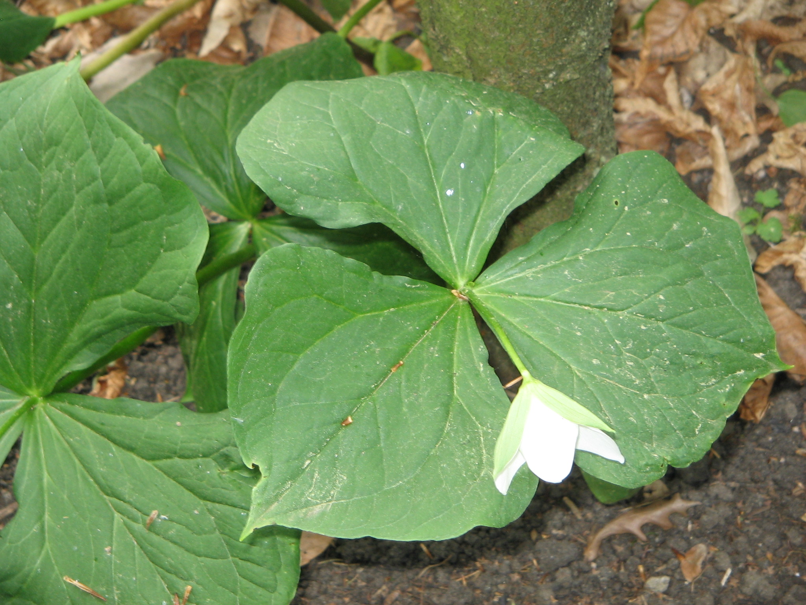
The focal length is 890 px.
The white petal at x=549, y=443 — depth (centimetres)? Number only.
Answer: 31.9
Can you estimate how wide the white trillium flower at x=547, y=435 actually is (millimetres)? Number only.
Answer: 41
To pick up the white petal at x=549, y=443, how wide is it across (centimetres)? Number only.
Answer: 2.0
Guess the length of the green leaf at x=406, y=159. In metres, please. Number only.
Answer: 0.138
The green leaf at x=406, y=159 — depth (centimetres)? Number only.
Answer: 38.1
